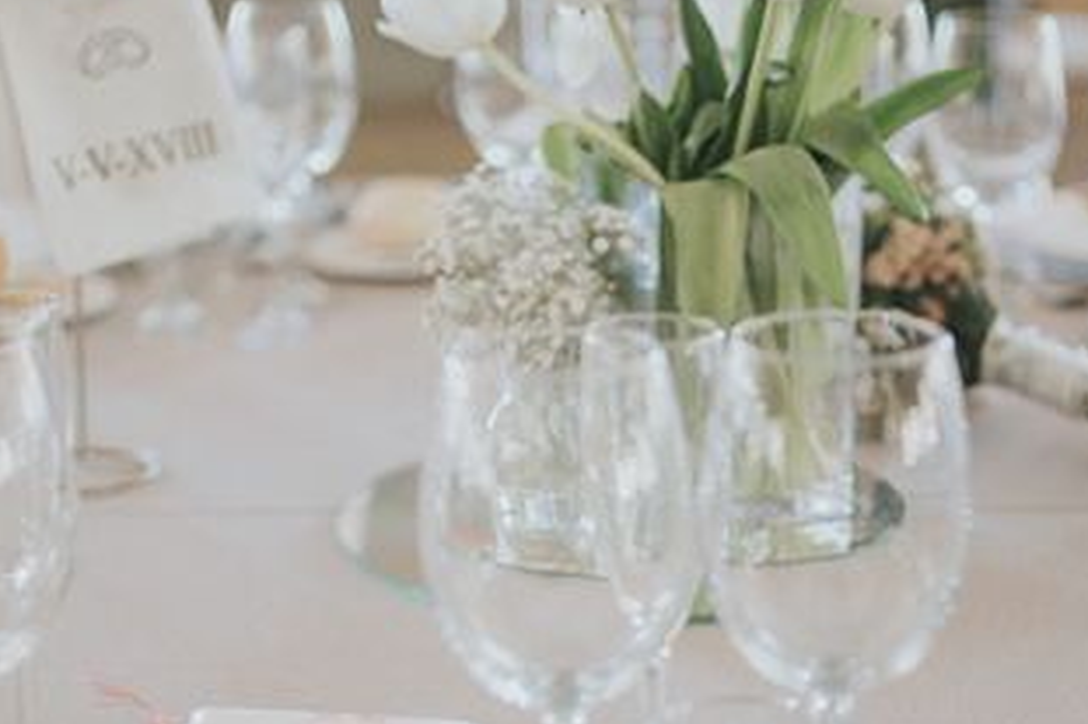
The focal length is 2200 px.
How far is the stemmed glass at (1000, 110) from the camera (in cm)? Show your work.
Edge pixels: (999, 16), (999, 209)
Real size ≈ 19.5 cm
Size in the image = 209 - 16 = 193 px
Depth = focal length * real size / size in the image = 2200 * 19.5 / 193 = 222.3 cm
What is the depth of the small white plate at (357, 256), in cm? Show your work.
Edge pixels: (303, 247), (430, 277)
Real size ≈ 14.3 cm
Size in the image = sqrt((430 - 303)^2 + (277 - 247)^2) = 130 px
Depth = focal length * real size / size in the image = 2200 * 14.3 / 130 = 242.0 cm
